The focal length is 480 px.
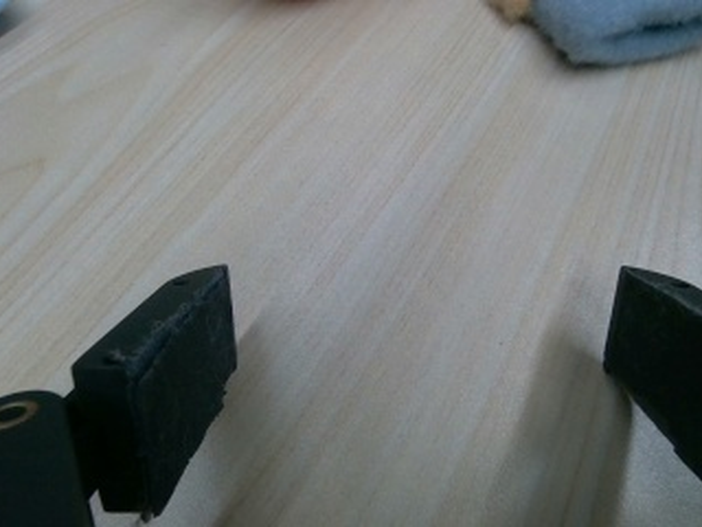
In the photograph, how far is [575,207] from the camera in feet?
0.397

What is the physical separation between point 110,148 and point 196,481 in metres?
0.093

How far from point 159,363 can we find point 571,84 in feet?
0.452

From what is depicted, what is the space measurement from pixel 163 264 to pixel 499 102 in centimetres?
10.4

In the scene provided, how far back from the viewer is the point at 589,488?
91mm

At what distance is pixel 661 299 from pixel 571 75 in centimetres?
9.6

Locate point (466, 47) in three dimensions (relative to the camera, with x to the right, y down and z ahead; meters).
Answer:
(0.037, -0.070, 0.151)

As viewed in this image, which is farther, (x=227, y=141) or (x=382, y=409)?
(x=227, y=141)

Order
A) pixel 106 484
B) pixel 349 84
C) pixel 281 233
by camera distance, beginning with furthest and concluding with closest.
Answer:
1. pixel 349 84
2. pixel 281 233
3. pixel 106 484

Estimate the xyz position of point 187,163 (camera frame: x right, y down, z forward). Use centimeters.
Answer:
(-4.5, -2.7, 13.3)

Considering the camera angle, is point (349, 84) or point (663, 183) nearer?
point (663, 183)

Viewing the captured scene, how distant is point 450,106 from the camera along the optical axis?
13.9 centimetres

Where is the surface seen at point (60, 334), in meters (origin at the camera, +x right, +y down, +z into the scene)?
(-0.066, 0.016, 0.112)

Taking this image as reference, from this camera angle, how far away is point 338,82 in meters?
0.145

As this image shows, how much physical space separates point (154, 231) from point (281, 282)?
3.6 centimetres

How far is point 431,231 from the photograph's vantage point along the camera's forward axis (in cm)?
12.0

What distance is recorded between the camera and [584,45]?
0.136 m

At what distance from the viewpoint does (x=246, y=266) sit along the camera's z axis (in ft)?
0.387

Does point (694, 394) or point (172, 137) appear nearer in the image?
point (694, 394)

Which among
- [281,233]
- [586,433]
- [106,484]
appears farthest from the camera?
[281,233]

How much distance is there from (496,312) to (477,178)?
0.126ft

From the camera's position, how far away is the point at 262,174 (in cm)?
13.0

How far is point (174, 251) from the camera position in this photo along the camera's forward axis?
0.396 ft
